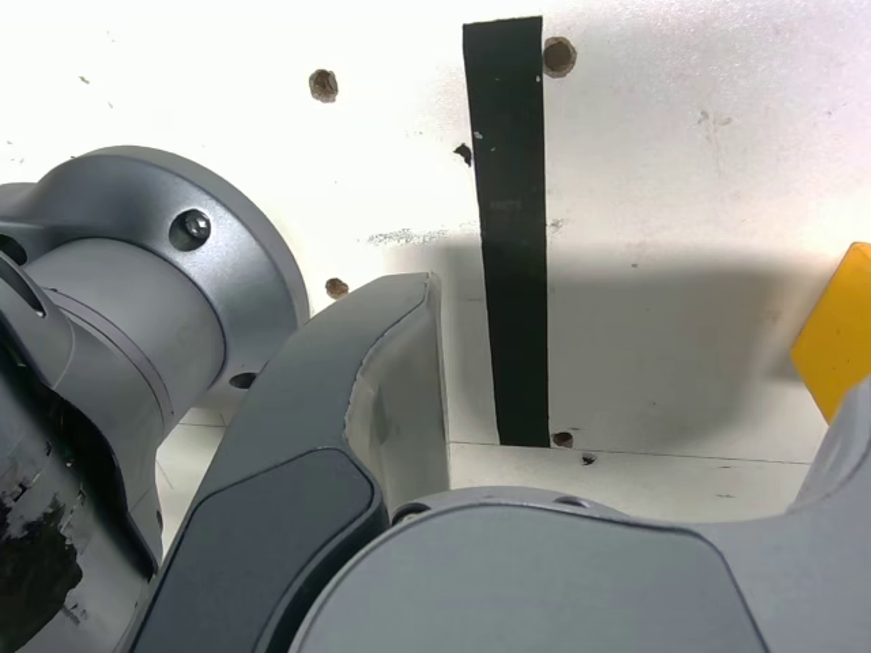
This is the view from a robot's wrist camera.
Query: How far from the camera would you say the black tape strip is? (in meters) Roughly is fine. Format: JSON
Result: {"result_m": 0.14}
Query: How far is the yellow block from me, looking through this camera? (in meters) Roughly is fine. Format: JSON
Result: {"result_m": 0.15}
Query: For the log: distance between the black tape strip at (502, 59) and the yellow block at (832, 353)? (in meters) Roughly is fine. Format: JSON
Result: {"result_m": 0.12}
